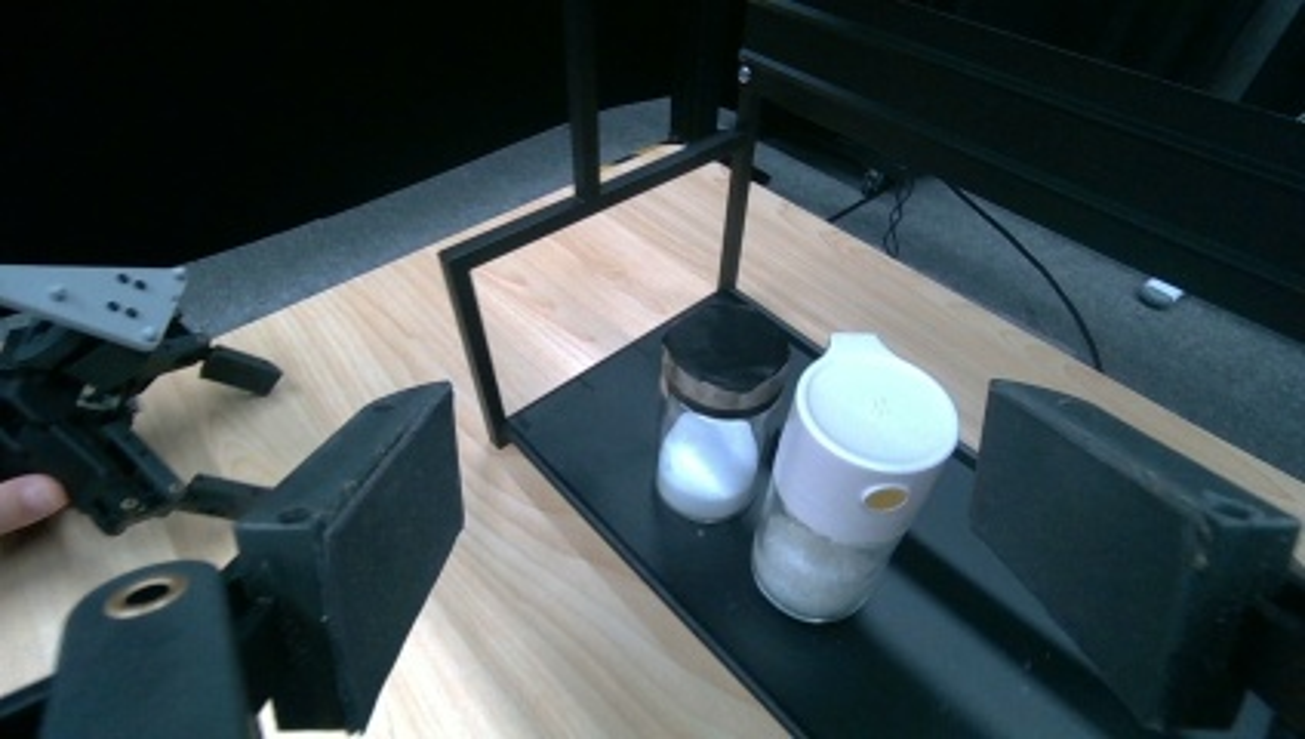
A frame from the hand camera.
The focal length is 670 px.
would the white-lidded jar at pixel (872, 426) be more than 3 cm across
Yep

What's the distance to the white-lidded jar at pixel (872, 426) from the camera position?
Relative to the camera, the white-lidded jar at pixel (872, 426) sits at a depth of 0.239 m.

